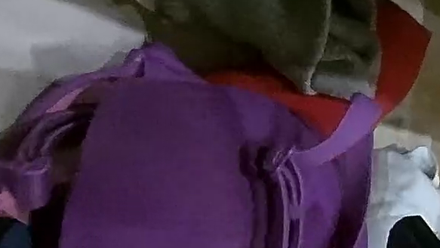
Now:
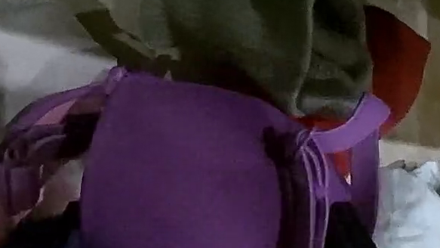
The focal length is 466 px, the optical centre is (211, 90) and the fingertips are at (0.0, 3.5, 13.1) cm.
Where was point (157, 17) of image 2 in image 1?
out of view
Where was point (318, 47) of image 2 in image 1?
[333, 30]
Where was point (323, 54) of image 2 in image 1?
[337, 36]
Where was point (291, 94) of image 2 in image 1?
[307, 72]
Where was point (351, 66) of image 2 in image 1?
[362, 49]
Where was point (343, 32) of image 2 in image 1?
[355, 18]
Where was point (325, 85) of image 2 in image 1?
[338, 65]
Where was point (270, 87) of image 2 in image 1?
[284, 66]
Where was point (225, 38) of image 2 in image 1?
[242, 19]
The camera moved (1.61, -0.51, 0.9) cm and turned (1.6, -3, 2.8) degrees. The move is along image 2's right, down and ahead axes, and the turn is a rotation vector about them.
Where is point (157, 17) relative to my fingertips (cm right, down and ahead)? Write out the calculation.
In image 1: out of view, so can't triangulate
Depth ≈ 18.8 cm
Right of the camera = (x - centre x) * depth / focal length = (157 - 211) * 18.8 / 466 = -2.2 cm
Down from the camera = (y - centre y) * depth / focal length = (17 - 90) * 18.8 / 466 = -2.9 cm
From the fingertips = (right, down, depth) - fingertips = (-2.2, -2.9, 18.8) - (0.0, 3.5, 13.1) = (-2.2, -6.4, 5.7) cm
Is that point where the fingertips would close? no
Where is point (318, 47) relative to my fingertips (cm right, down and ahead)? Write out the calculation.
In image 1: (333, 30)
Lens distortion: small
Corrected for the turn = (333, 30) rotated by (-1.6, 3, -2.8) degrees = (356, 36)
Shift in x = 356 - 318 = 38 px
Pixels from centre = 356 - 211 = 145 px
Depth = (focal length * move right - pixels from centre * move ahead) / shift = (466 * 1.61 - 145 * 0.9) / 38 = (750.26 - 130.5) / 38 = 619.76 / 38 = 16.3 cm
Right of the camera = (x - centre x) * depth / focal length = (318 - 211) * 16.3 / 466 = 3.7 cm
Down from the camera = (y - centre y) * depth / focal length = (47 - 90) * 16.3 / 466 = -1.5 cm
From the fingertips = (right, down, depth) - fingertips = (3.7, -1.5, 16.3) - (0.0, 3.5, 13.1) = (3.7, -5.0, 3.2) cm
Is that point where the fingertips would close? no
